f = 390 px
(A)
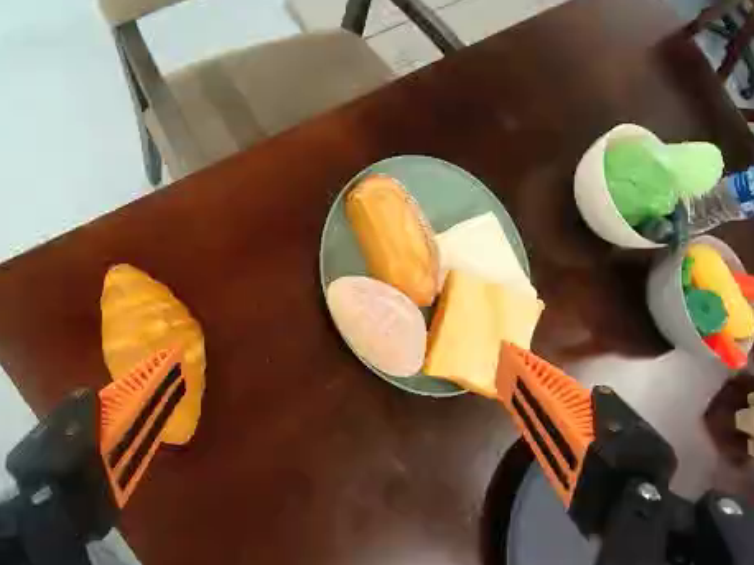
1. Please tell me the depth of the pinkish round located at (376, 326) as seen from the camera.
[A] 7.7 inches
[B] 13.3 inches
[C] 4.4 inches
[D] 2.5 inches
[B]
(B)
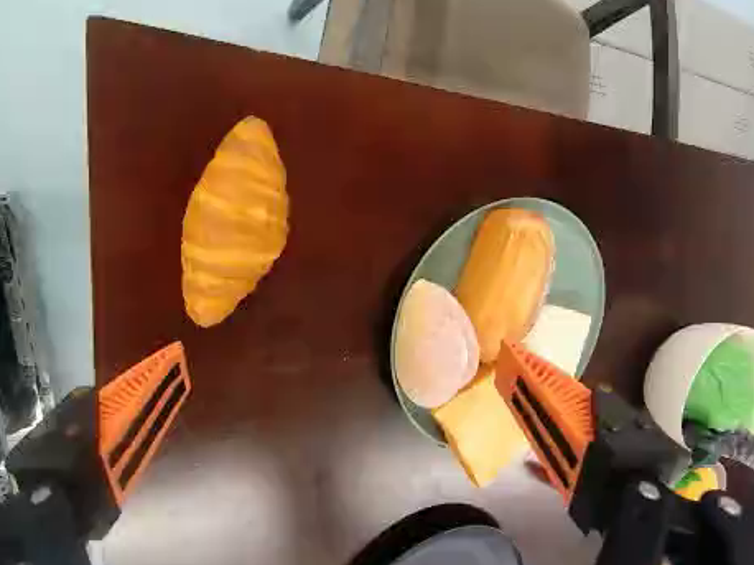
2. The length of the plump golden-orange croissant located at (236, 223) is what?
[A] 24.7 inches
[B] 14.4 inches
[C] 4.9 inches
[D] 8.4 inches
[C]
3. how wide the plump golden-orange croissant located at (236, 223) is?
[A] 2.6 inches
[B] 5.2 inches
[A]
